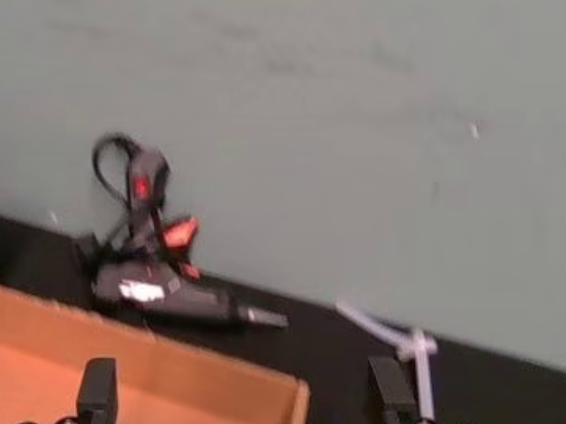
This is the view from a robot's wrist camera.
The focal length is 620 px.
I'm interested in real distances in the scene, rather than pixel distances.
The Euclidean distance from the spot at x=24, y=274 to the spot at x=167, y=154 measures 12.8 centimeters.
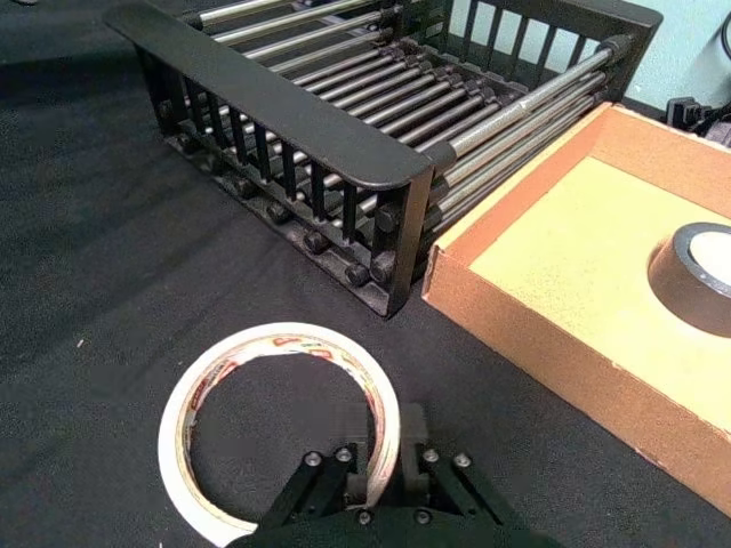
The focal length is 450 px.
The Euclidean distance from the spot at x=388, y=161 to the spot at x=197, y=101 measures 17.4 centimeters.
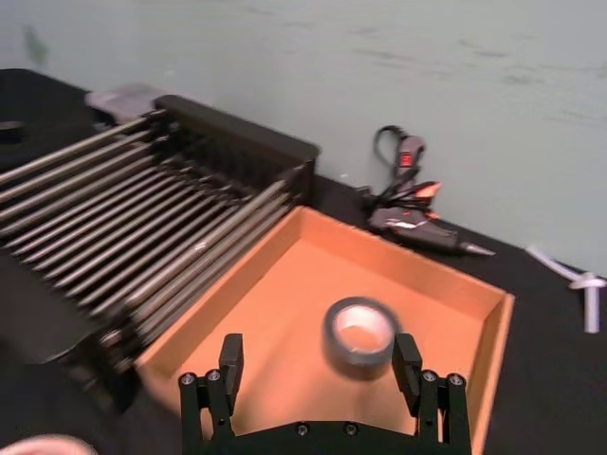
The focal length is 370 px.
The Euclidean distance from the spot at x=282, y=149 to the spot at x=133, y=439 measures 25.9 centimeters.
